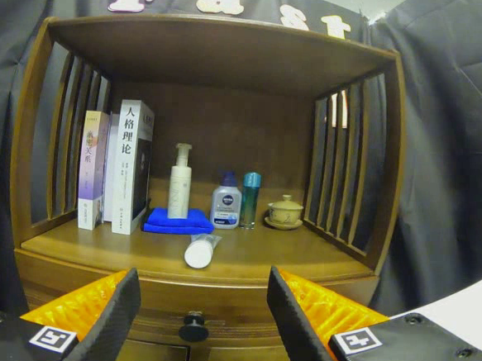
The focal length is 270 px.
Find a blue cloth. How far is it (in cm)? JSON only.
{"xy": [159, 224], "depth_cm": 48.2}
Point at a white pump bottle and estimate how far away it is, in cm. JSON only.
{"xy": [181, 170], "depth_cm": 54.4}
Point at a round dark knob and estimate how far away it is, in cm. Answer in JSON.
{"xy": [192, 331], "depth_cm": 25.1}
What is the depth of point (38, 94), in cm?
31.6
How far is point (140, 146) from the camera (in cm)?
47.3
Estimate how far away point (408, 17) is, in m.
0.98
